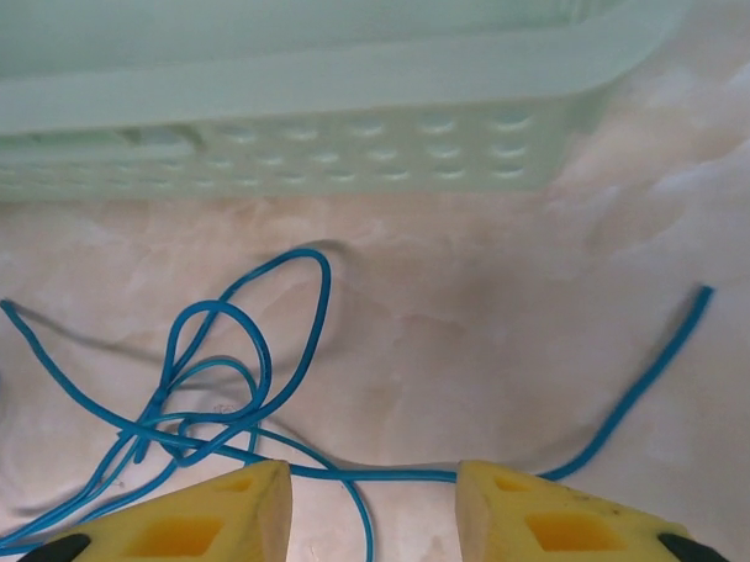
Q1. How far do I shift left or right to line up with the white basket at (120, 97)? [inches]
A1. That's 1.7 in left.

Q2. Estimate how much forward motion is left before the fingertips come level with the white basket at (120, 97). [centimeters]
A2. Approx. 2.0 cm.

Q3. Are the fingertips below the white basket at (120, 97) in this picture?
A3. Yes.

